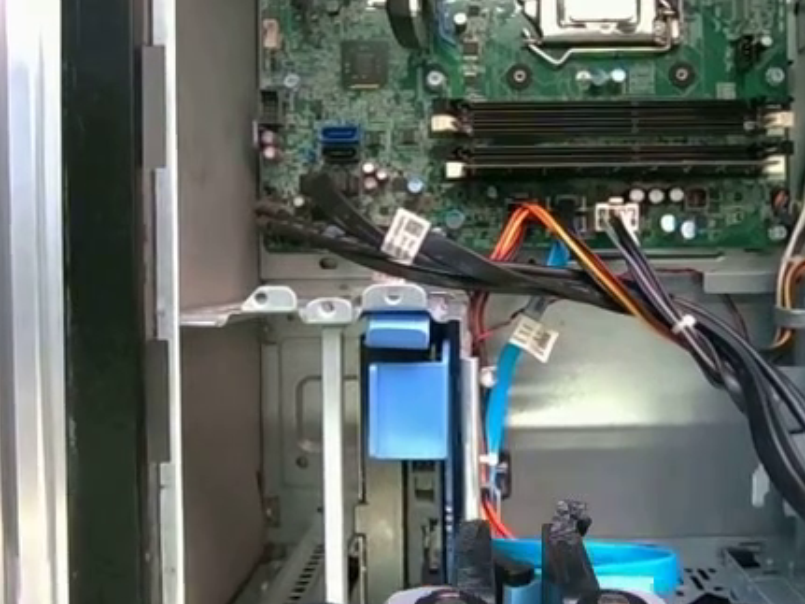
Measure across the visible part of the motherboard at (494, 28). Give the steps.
Physical size ≈ 24.1 cm
Edges: (262, 28), (785, 28)
Size in pixels = 785 - 262 = 523 px
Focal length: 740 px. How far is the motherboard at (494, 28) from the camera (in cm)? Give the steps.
Depth = focal length · physical size / size in pixels = 740 · 24.1 / 523 = 34.1 cm
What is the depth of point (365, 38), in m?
0.342
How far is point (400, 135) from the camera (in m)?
0.340
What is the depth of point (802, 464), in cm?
24.1
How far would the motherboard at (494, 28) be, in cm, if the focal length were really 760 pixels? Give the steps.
Depth = focal length · physical size / size in pixels = 760 · 24.1 / 523 = 35.0 cm
